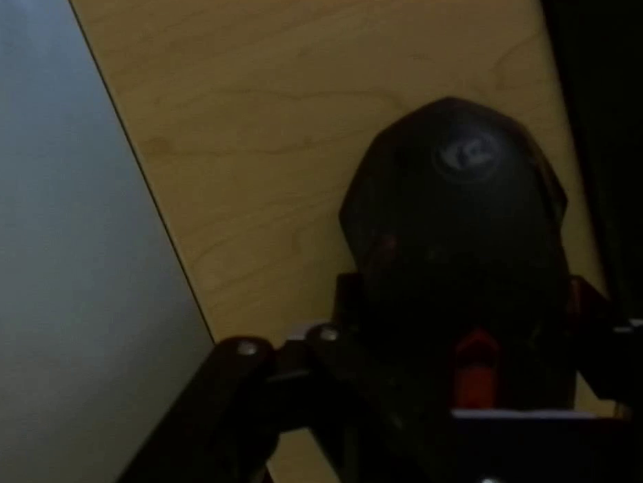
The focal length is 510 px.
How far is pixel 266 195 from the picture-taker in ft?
0.534

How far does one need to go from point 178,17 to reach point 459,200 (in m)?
0.100

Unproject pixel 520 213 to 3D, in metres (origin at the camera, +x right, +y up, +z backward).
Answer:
(0.054, 0.007, -0.132)

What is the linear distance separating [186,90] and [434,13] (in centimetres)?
7.9

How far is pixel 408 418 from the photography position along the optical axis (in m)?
0.086

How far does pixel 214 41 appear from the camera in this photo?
157 millimetres

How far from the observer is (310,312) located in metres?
0.169

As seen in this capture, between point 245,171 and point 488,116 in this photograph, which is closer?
point 488,116

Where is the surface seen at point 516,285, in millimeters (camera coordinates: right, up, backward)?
(53, -12, -133)

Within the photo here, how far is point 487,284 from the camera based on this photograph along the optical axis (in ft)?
0.438

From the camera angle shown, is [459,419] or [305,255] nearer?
[459,419]

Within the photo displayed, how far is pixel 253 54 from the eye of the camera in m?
0.156

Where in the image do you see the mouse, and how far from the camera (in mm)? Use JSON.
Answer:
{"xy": [453, 197], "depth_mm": 135}

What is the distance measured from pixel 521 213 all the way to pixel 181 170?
0.342 feet

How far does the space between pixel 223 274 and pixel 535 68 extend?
0.117m

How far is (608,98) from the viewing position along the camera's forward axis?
0.478ft

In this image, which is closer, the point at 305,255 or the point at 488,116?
the point at 488,116

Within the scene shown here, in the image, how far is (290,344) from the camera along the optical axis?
12.6 cm
